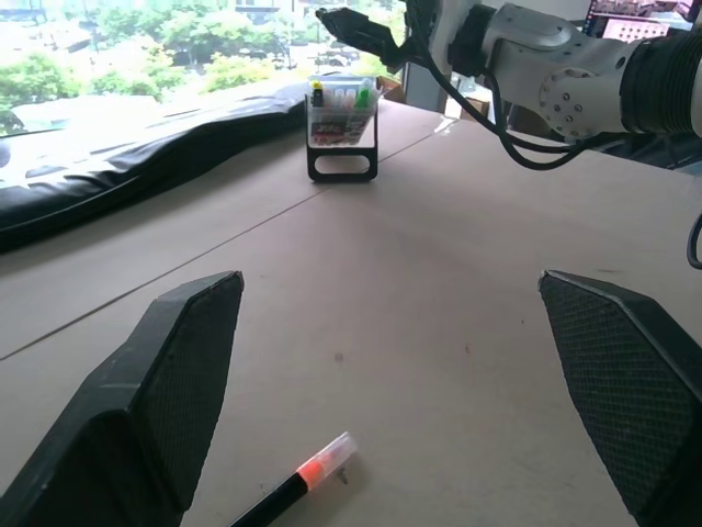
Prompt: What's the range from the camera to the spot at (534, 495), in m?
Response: 0.191 m

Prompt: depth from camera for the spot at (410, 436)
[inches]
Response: 8.5 in

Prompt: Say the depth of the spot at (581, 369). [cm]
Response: 8.4 cm

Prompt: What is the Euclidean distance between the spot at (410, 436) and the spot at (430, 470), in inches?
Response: 0.8 in

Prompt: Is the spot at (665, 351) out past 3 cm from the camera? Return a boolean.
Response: true

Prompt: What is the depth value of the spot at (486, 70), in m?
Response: 0.338 m

